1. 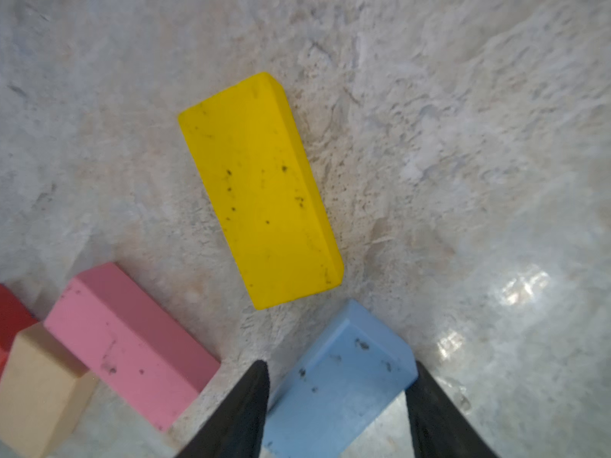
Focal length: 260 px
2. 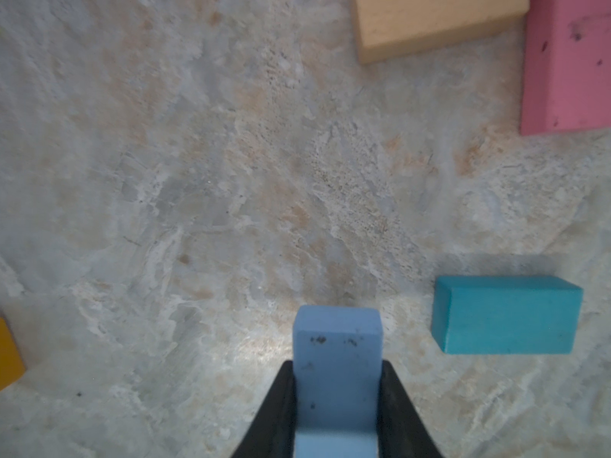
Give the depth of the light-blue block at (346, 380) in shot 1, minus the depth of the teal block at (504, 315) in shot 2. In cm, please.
-3.0 cm
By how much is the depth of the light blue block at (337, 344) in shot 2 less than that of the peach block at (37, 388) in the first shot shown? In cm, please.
2.7 cm
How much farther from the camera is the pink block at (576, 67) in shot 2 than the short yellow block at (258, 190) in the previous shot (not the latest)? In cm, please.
2.1 cm
